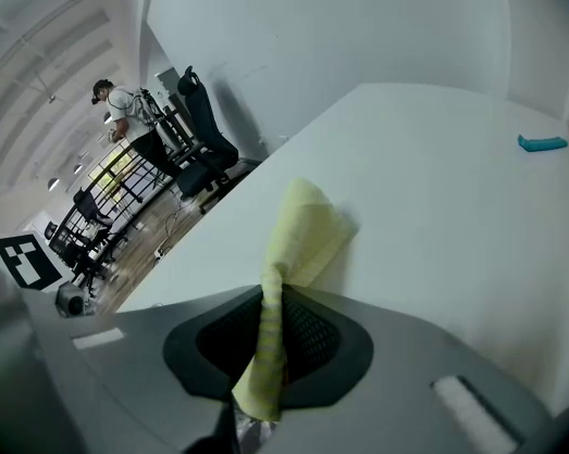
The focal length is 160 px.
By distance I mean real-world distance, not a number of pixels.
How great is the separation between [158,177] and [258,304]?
3.52 meters

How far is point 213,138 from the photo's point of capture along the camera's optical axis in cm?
105.7

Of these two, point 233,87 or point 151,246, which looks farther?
point 151,246

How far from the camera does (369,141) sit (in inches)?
7.66

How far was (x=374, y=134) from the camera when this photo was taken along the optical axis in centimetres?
20.0

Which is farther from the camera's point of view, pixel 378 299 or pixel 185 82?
pixel 185 82

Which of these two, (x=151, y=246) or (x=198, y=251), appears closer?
(x=198, y=251)

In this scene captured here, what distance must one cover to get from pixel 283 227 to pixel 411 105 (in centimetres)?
33.6

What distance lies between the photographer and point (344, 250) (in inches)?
5.23

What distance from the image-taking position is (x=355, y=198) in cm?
15.5

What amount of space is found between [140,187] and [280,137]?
2.91 meters

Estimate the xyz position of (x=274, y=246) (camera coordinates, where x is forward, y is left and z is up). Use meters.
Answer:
(0.115, 0.007, -0.013)

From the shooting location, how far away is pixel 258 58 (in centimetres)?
61.8

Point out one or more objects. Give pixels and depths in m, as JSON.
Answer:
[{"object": "yellow cloth", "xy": [298, 229], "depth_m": 0.120}]

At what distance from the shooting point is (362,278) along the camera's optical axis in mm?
115

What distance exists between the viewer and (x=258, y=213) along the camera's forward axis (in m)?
0.19

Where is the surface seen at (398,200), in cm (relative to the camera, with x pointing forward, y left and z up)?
(13.5, -10.7, 2.2)

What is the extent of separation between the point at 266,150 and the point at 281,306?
4.709 ft
